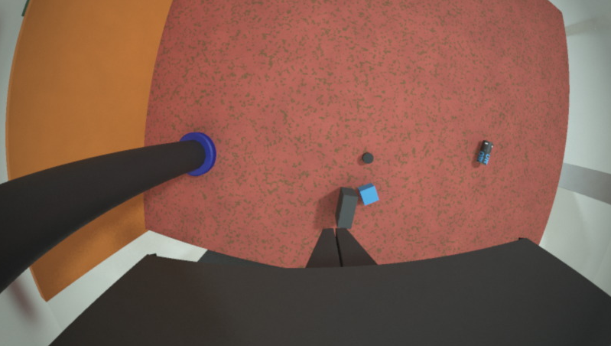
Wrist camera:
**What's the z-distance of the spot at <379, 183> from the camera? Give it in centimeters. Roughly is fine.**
45

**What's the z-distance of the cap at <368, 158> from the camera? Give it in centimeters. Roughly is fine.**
43

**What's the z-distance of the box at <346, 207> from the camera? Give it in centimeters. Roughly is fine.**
40

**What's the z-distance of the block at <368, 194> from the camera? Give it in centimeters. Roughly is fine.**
42

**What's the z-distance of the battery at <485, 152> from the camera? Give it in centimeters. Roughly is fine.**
40

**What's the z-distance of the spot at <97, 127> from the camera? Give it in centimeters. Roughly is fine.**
31

